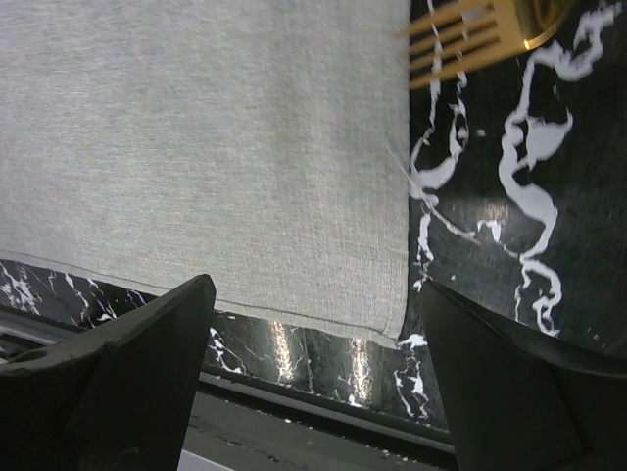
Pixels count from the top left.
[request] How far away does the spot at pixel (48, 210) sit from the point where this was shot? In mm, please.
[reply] Somewhere near 312 mm.
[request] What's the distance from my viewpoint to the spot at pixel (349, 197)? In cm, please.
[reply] Maybe 19.9 cm.
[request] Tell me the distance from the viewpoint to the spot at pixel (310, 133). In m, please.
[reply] About 0.189 m from the camera.
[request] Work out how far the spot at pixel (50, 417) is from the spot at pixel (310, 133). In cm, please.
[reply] About 15.6 cm apart.
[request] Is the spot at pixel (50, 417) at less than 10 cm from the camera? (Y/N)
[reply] Y
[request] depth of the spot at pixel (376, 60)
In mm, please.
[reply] Estimated at 161 mm.
